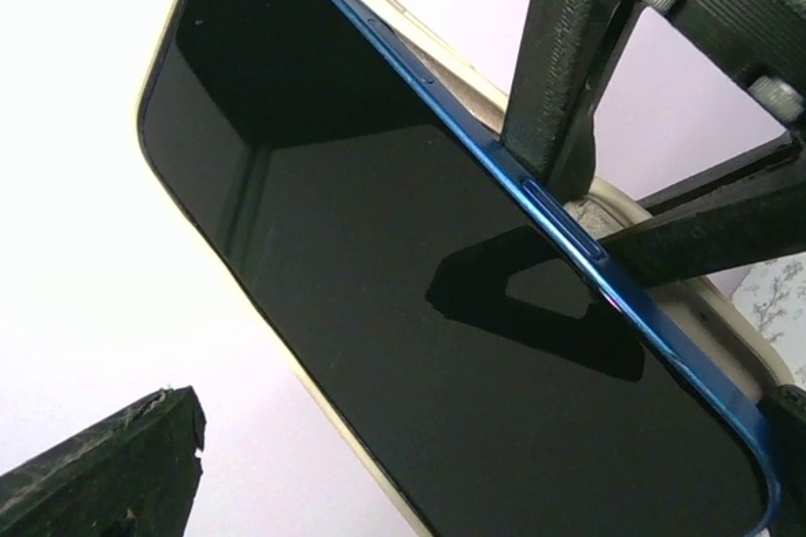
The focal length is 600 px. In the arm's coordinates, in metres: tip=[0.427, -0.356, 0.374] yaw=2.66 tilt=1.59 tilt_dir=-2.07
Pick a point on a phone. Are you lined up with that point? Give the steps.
Phone: pixel (543, 419)
Spot straight below the gripper: (558, 496)
Error right in the image ~ 0.006 m (as if seen from straight overhead; perspective puts the point's pixel left of the landing spot)
Error up in the image ~ 0.006 m
Image right, in the arm's axes = (cos(yaw), sin(yaw)) = (cos(2.66), sin(2.66)) = (-0.886, 0.463)
Image up, in the arm's axes = (-sin(yaw), cos(yaw)) = (-0.463, -0.886)
Move = error right * image right + error up * image up = 0.006 * (-0.886, 0.463) + 0.006 * (-0.463, -0.886) = (-0.008, -0.003) m
New position = tip + move = (0.427, -0.356) + (-0.008, -0.003) = (0.419, -0.359) m
Distance to move = sqrt((-0.008)**2 + (-0.003)**2) = 0.009 m
Lined up (within 0.02 m)? 0.009 < 0.02, so yes
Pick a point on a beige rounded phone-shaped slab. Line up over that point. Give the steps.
Beige rounded phone-shaped slab: pixel (607, 210)
Spot straight below the gripper: (558, 496)
Error right in the image ~ 0.035 m
Error up in the image ~ 0.023 m
Image right, in the arm's axes = (cos(yaw), sin(yaw)) = (cos(2.66), sin(2.66)) = (-0.886, 0.463)
Image up, in the arm's axes = (-sin(yaw), cos(yaw)) = (-0.463, -0.886)
Move = error right * image right + error up * image up = 0.035 * (-0.886, 0.463) + 0.023 * (-0.463, -0.886) = (-0.042, -0.004) m
New position = tip + move = (0.427, -0.356) + (-0.042, -0.004) = (0.385, -0.360) m
Distance to move = sqrt((-0.042)**2 + (-0.004)**2) = 0.042 m
Lined up already (within 0.02 m)? 0.042 >= 0.02, so no
